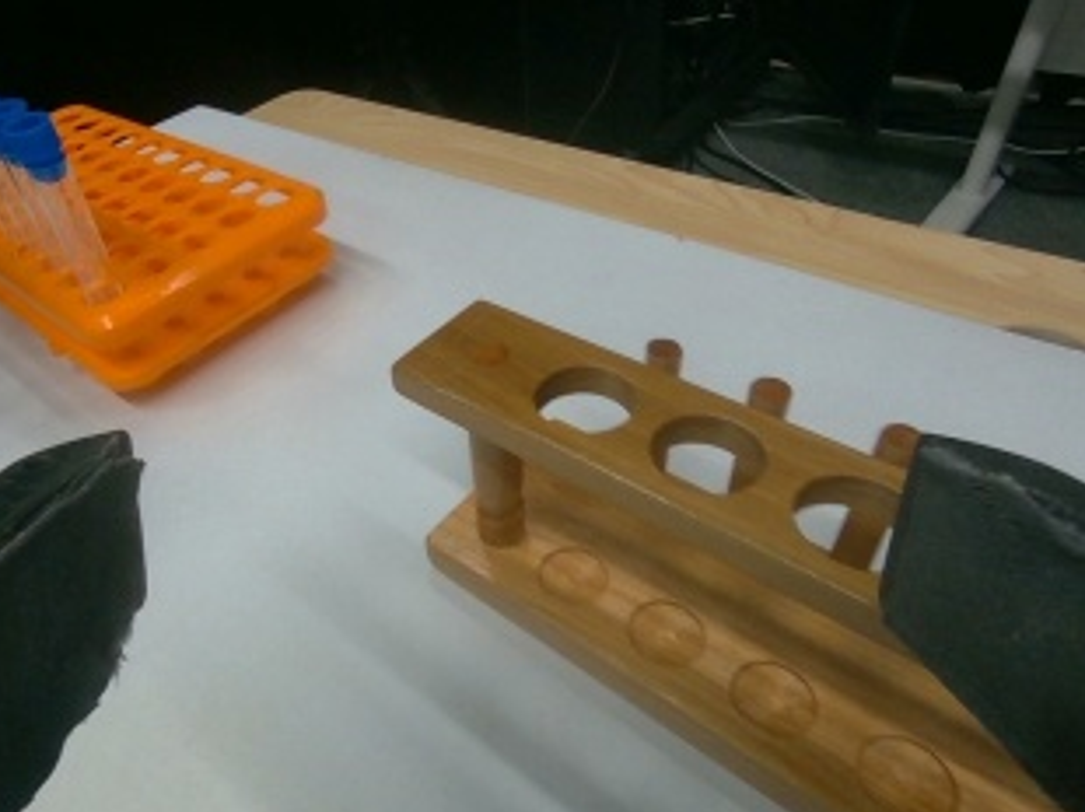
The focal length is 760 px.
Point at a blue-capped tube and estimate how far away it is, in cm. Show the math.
Pixel: (29, 131)
Edges: (19, 115), (100, 297)
Apparent size = sqrt((100 - 19)**2 + (297 - 115)**2) = 199 px
Actual size ~ 6.9 cm
Depth = focal length * actual size / apparent size = 760 * 6.9 / 199 = 26.4 cm
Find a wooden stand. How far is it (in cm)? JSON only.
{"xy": [659, 565], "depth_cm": 21.8}
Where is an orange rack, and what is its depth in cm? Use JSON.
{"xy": [215, 243], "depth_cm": 32.3}
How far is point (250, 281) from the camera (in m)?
0.35
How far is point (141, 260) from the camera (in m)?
0.32
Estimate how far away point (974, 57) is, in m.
1.72
